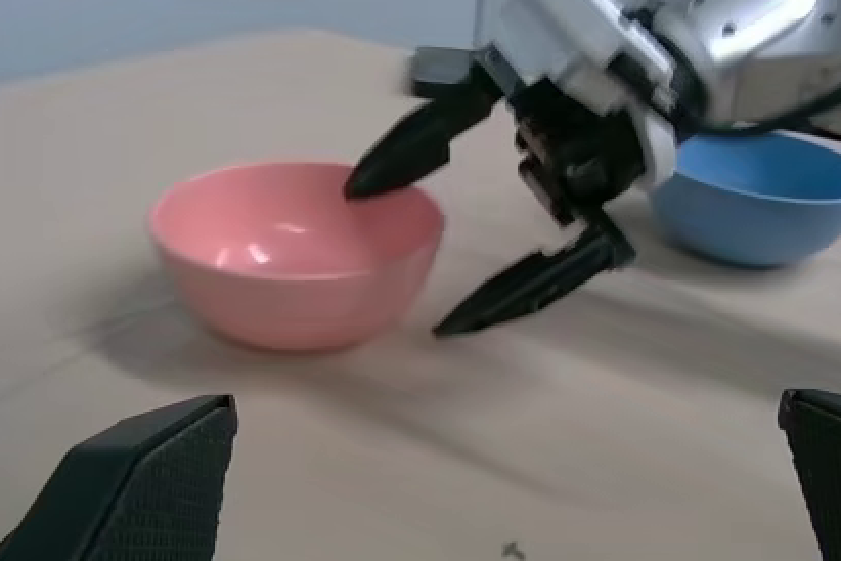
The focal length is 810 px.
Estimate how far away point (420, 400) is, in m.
0.334
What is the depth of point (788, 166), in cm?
50.2
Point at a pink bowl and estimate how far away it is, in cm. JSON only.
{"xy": [297, 250], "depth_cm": 40.3}
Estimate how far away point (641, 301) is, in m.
0.419
